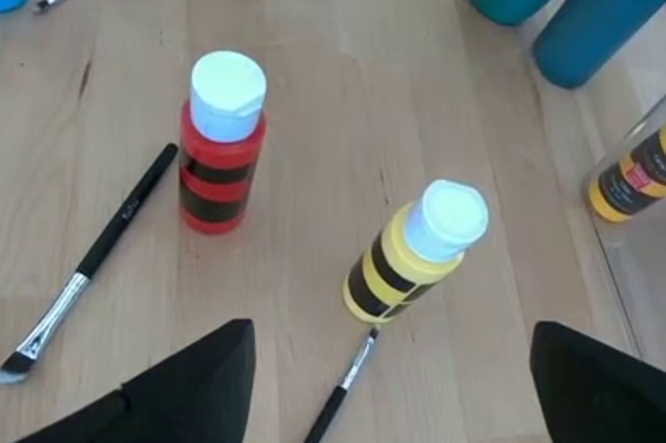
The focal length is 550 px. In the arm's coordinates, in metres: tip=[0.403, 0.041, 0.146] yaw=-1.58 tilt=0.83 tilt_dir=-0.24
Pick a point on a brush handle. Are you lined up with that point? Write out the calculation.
Brush handle: pixel (95, 257)
Going straight down, the gripper lands at: (282, 438)
Error right in the picture ≈ -0.092 m
Error up in the picture ≈ 0.075 m
Picture right, in the arm's axes = (cos(yaw), sin(yaw)) = (cos(-1.58), sin(-1.58)) = (-0.009, -1.000)
Picture up, in the arm's axes = (-sin(yaw), cos(yaw)) = (1.000, -0.009)
Move = error right × picture right + error up × picture up = -0.092 × (-0.009, -1.000) + 0.075 × (1.000, -0.009) = (0.076, 0.091) m
Goal = tip + move = (0.403, 0.041) + (0.076, 0.091) = (0.479, 0.132) m
Distance to move = √(0.076² + 0.091²) = 0.119 m
Lined up (within 0.02 m)? 0.119 ≥ 0.02, so no
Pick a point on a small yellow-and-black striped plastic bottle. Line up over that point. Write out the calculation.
Small yellow-and-black striped plastic bottle: pixel (439, 226)
Going straight down, the gripper lands at: (282, 438)
Error right in the picture ≈ 0.039 m
Error up in the picture ≈ 0.064 m
Picture right, in the arm's axes = (cos(yaw), sin(yaw)) = (cos(-1.58), sin(-1.58)) = (-0.009, -1.000)
Picture up, in the arm's axes = (-sin(yaw), cos(yaw)) = (1.000, -0.009)
Move = error right × picture right + error up × picture up = 0.039 × (-0.009, -1.000) + 0.064 × (1.000, -0.009) = (0.064, -0.040) m
Goal = tip + move = (0.403, 0.041) + (0.064, -0.040) = (0.467, 0.001) m
Distance to move = √(0.064² + (-0.040)²) = 0.075 m
Lined up already (within 0.02 m)? 0.075 ≥ 0.02, so no
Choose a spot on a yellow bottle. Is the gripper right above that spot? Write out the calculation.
Yellow bottle: pixel (658, 168)
Going straight down, the gripper lands at: (282, 438)
Error right in the picture ≈ 0.196 m
Error up in the picture ≈ 0.144 m
Picture right, in the arm's axes = (cos(yaw), sin(yaw)) = (cos(-1.58), sin(-1.58)) = (-0.009, -1.000)
Picture up, in the arm's axes = (-sin(yaw), cos(yaw)) = (1.000, -0.009)
Move = error right × picture right + error up × picture up = 0.196 × (-0.009, -1.000) + 0.144 × (1.000, -0.009) = (0.142, -0.197) m
Goal = tip + move = (0.403, 0.041) + (0.142, -0.197) = (0.545, -0.156) m
Distance to move = √(0.142² + (-0.197)²) = 0.243 m
Lined up (within 0.02 m)? 0.243 ≥ 0.02, so no
